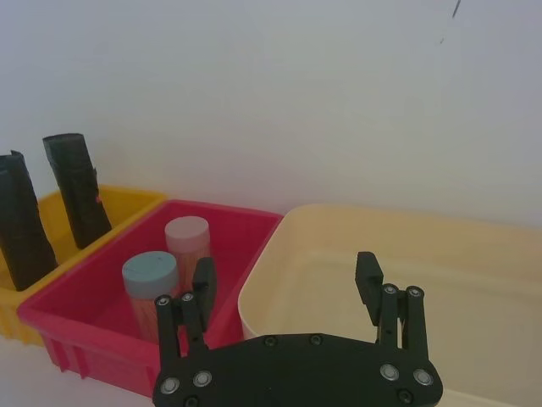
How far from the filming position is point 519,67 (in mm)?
328

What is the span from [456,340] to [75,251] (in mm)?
495

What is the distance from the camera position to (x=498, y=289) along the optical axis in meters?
0.40

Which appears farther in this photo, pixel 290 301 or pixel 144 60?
pixel 144 60

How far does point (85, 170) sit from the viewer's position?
43.6cm

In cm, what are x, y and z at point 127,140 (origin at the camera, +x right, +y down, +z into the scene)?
(-22.7, -9.9, 51.8)

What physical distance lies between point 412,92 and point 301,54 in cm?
13.5

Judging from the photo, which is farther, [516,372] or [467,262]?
[467,262]

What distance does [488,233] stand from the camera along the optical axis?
396mm

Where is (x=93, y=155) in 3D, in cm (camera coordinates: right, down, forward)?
(-29.7, -7.9, 54.8)

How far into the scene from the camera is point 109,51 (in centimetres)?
46.1

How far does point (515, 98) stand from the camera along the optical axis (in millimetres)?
341

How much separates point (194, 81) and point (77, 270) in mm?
273

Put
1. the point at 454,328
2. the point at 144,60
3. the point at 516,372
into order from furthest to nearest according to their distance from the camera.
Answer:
the point at 144,60, the point at 454,328, the point at 516,372

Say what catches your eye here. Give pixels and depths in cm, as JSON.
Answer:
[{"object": "cream tub", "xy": [405, 215], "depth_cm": 42.1}]

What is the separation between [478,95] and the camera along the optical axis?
35.0cm

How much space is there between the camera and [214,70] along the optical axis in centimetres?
43.0

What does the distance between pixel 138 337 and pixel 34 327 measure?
98 mm
